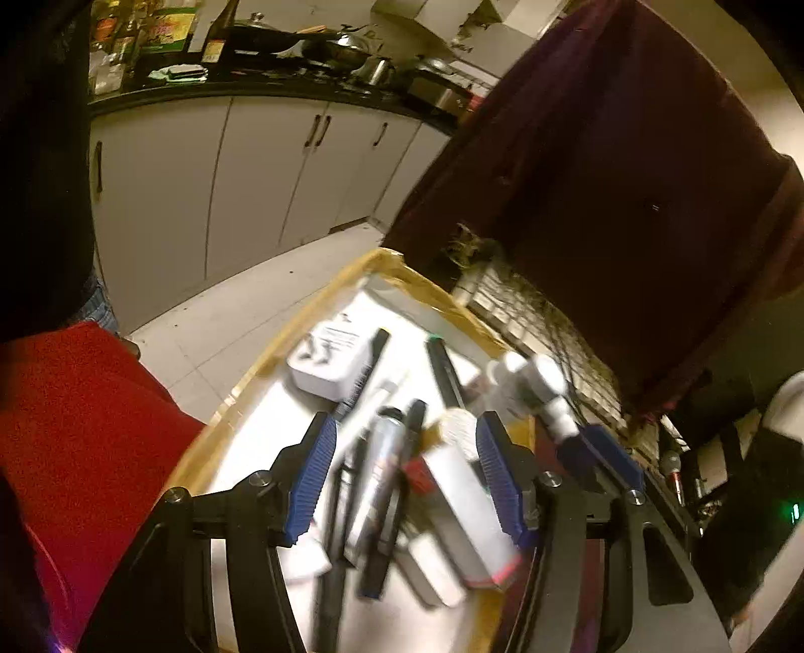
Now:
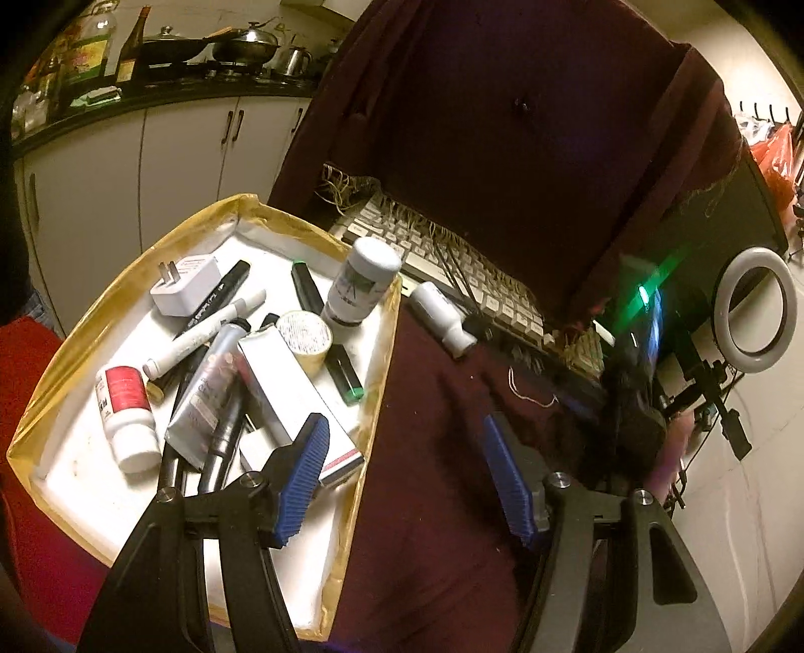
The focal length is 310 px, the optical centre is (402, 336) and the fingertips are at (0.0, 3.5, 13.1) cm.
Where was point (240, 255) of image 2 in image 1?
[377, 321]
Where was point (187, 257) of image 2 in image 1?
[326, 321]
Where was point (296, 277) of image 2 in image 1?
[433, 353]
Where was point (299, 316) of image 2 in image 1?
[459, 416]
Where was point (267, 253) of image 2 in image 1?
[400, 317]
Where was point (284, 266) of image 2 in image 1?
[417, 336]
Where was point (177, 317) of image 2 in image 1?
[321, 397]
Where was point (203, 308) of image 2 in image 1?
[353, 392]
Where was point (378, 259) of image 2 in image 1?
[554, 378]
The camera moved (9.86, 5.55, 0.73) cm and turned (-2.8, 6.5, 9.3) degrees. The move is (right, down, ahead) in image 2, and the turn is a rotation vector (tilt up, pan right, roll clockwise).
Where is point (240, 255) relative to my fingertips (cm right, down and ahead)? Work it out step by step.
Match in image 1: (377, 321)
Lens distortion: too large to triangulate
Depth: about 27.1 cm
Right of the camera: about -16.2 cm
Down from the camera: about -8.0 cm
Offset = (right, down, depth) - fingertips = (-16.2, -8.0, 27.1) - (0.0, 3.5, 13.1) = (-16.2, -11.5, 14.0) cm
If I closed now, would that point be between the fingertips? no
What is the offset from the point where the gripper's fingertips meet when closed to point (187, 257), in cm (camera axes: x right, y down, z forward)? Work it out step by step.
Match in image 1: (326, 321)
Lens distortion: too large to triangulate
Depth: about 20.5 cm
Right of the camera: about -17.9 cm
Down from the camera: about -6.6 cm
Offset = (right, down, depth) - fingertips = (-17.9, -6.6, 20.5) - (0.0, 3.5, 13.1) = (-17.9, -10.1, 7.4) cm
If I closed now, would that point be between the fingertips? no
